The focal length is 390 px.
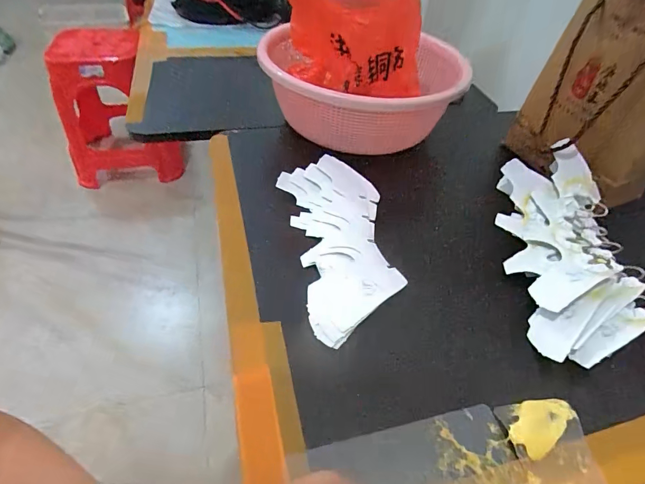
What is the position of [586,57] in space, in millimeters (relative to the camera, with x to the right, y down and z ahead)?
(287, -200, 413)

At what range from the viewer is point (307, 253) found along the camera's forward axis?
15.35 inches

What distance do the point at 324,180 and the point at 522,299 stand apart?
0.813 feet

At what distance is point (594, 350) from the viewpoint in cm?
31.6

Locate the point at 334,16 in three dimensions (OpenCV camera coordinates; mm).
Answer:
(13, -242, 414)

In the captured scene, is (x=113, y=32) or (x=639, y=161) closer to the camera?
(x=639, y=161)

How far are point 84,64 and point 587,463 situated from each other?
162.7 centimetres

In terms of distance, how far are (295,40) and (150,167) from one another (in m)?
1.182

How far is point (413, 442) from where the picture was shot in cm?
27.8

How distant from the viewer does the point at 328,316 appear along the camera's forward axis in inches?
13.19

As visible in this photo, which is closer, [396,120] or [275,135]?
[396,120]

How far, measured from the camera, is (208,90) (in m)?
0.727

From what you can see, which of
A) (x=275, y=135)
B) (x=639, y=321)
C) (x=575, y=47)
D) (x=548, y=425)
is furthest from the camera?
(x=275, y=135)

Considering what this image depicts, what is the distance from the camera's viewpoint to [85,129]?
1.524 m

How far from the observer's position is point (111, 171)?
157.4 cm

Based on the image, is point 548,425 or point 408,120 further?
point 408,120

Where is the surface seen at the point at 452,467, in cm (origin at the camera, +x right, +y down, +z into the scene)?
(9.1, 15.8, 26.8)

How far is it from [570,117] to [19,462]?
586mm

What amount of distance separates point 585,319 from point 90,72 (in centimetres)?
157.0

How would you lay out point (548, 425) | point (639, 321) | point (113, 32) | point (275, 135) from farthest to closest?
point (113, 32), point (275, 135), point (639, 321), point (548, 425)

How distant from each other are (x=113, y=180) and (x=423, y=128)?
1469 millimetres

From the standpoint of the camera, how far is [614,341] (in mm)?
326

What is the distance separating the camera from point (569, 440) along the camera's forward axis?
283mm
